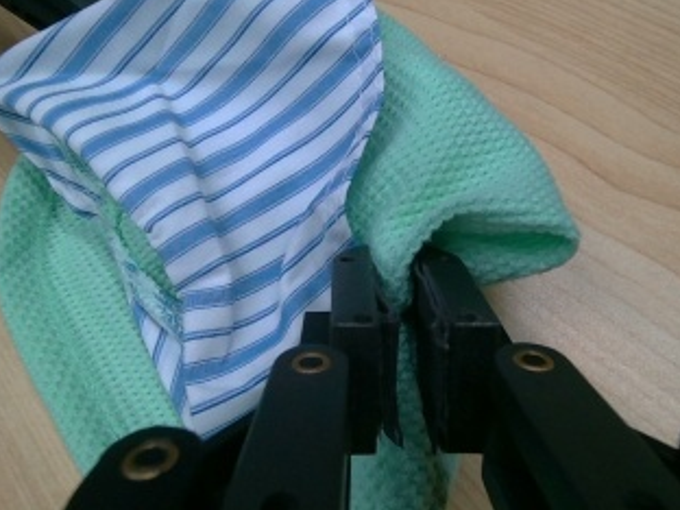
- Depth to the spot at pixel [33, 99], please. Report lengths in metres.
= 0.119
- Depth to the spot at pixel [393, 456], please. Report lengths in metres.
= 0.085
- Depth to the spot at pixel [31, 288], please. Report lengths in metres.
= 0.125
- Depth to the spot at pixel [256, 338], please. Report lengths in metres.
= 0.103
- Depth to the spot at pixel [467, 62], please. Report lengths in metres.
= 0.160
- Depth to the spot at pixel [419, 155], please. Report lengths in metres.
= 0.094
